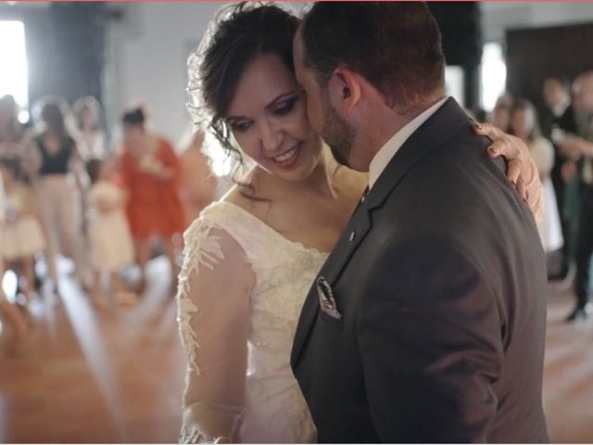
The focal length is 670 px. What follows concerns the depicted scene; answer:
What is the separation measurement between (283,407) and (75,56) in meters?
5.07

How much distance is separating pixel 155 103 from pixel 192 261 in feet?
18.2

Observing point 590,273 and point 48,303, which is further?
point 48,303

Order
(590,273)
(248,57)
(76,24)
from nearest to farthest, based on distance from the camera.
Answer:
1. (248,57)
2. (590,273)
3. (76,24)

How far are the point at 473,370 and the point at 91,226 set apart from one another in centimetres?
371

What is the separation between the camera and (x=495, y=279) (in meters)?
0.69

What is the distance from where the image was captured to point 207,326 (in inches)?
41.1

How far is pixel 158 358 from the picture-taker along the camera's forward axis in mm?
3092

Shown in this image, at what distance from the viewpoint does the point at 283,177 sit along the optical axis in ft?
3.62

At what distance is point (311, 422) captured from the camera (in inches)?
44.8

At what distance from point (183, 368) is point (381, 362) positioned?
239cm

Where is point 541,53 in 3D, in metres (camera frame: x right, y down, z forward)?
(1.79, -1.24, 4.89)

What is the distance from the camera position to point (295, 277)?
112cm

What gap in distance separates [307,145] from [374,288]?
0.44m

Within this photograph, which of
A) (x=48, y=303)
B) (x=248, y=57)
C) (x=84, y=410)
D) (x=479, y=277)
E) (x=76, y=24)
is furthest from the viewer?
(x=76, y=24)

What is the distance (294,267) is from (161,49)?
5.60 meters

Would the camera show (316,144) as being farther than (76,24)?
No

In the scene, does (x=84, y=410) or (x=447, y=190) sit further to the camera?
(x=84, y=410)

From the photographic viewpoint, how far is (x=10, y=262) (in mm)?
3812

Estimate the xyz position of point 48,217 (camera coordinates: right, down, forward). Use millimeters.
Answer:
(-1514, -31, 4082)

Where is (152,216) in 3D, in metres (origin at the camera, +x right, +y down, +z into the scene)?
(-0.90, -0.04, 4.17)

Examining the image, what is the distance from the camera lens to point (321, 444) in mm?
900

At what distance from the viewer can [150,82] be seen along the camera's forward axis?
6305 mm
